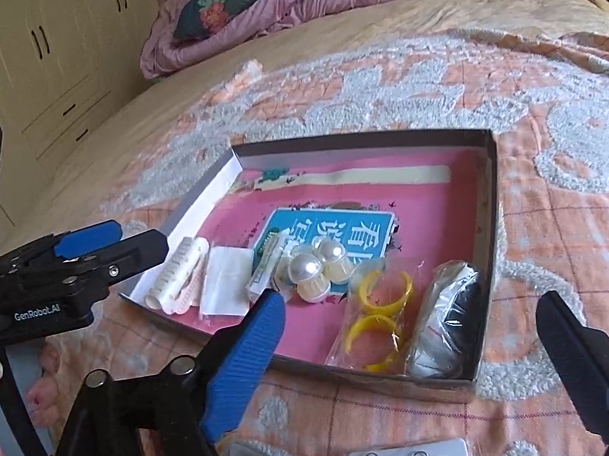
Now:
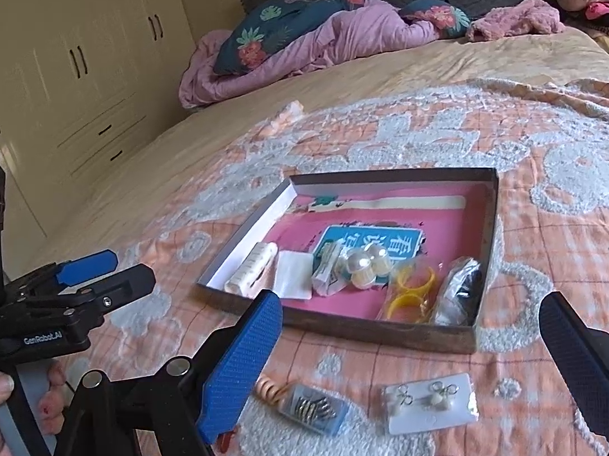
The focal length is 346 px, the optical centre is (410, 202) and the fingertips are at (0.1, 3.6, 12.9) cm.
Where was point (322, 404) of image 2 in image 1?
out of view
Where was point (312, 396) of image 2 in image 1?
out of view
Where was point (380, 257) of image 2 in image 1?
[335, 258]
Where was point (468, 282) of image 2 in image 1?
[462, 302]
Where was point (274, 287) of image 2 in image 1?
[202, 299]
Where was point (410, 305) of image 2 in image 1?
[378, 331]
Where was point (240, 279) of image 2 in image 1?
[160, 290]
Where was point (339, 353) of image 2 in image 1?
[286, 396]
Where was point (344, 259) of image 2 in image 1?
[289, 261]
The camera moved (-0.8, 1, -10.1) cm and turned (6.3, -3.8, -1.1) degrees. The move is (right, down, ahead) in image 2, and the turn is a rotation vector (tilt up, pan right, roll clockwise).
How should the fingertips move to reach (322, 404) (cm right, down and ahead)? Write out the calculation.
Match in image 1: out of view, so can't triangulate
Depth ~ 22.1 cm
Right of the camera ~ -6.6 cm
Down from the camera ~ 15.1 cm
Offset = (right, down, depth) - fingertips = (-6.6, 15.1, 22.1) - (0.1, 3.6, 12.9) = (-6.7, 11.5, 9.2) cm
Would closing now pinch that exact spot? no
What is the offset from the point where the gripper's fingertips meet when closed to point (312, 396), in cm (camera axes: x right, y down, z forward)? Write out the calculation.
Match in image 1: out of view, so can't triangulate
Depth ~ 22.6 cm
Right of the camera ~ -7.5 cm
Down from the camera ~ 14.8 cm
Offset = (right, down, depth) - fingertips = (-7.5, 14.8, 22.6) - (0.1, 3.6, 12.9) = (-7.6, 11.2, 9.7) cm
Would closing now pinch that exact spot? no
